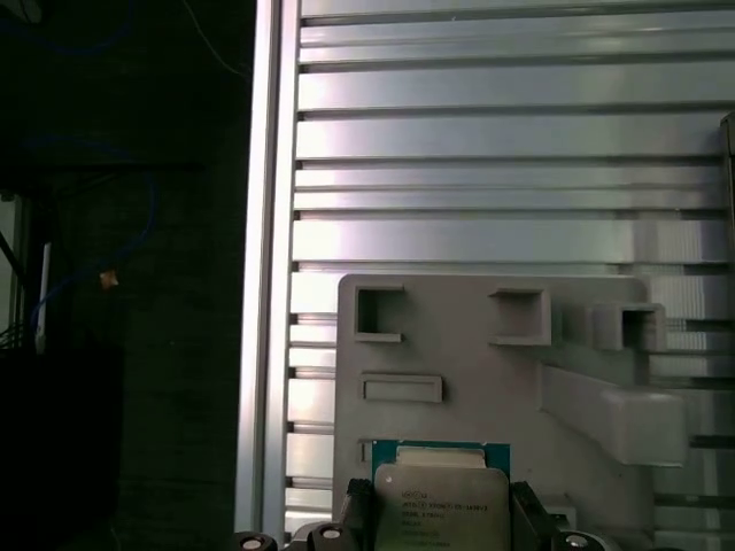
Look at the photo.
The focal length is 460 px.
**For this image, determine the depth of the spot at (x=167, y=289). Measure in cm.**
120.1

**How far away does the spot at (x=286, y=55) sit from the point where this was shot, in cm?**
36.1

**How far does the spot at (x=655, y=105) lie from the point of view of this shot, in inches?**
13.0

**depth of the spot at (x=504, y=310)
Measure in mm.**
322

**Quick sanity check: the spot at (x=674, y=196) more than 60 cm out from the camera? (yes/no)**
no

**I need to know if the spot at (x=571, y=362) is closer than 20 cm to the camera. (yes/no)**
no

